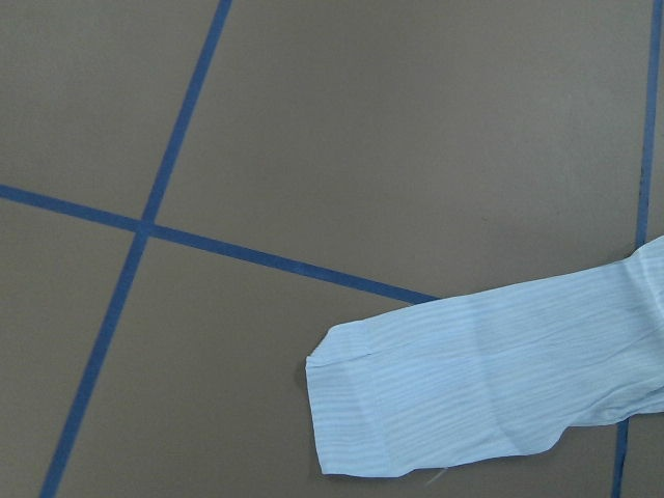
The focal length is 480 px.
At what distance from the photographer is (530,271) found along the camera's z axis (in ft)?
1.30

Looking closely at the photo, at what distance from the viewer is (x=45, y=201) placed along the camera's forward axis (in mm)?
351

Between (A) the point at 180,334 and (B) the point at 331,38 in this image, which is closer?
(A) the point at 180,334

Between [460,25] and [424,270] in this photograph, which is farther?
[460,25]

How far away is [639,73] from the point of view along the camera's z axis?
0.46m

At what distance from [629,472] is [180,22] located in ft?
1.67

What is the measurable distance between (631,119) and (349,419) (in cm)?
37.1

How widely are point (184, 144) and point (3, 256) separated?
0.491 ft

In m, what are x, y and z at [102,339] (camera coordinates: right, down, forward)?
(-0.161, 0.062, 0.337)

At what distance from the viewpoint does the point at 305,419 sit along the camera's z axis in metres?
0.35

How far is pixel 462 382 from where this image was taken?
0.37m

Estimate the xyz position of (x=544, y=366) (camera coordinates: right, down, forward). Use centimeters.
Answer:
(16.6, 9.0, 37.8)

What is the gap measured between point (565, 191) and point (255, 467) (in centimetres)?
33.6

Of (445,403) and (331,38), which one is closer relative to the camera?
(445,403)

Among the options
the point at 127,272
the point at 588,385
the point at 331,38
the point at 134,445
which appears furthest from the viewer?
the point at 331,38

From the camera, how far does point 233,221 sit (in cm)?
36.8

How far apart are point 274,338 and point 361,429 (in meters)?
0.09

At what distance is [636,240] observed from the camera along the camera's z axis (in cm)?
41.8

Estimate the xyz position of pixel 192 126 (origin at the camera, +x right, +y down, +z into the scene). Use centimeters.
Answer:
(-11.0, -9.9, 37.9)

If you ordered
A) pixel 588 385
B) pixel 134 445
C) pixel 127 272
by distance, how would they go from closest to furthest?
pixel 134 445, pixel 127 272, pixel 588 385

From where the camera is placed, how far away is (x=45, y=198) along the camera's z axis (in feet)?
1.15

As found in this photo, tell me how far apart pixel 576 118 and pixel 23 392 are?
492mm

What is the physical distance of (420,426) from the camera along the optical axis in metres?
0.35
